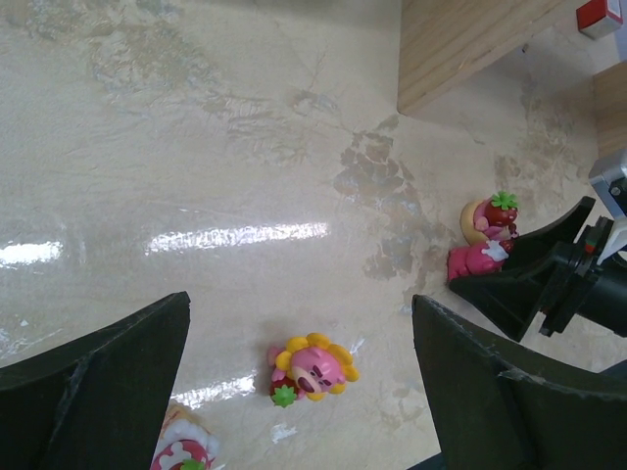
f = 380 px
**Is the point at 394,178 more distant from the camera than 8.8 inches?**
yes

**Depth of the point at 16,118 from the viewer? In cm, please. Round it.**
Close to 25 centimeters.

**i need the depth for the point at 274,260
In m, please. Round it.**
Around 0.31 meters.

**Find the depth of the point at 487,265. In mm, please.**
359 millimeters from the camera.

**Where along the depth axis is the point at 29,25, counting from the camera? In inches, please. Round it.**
Looks like 10 inches.

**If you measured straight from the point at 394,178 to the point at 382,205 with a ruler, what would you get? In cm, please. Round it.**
My estimate is 3 centimeters.

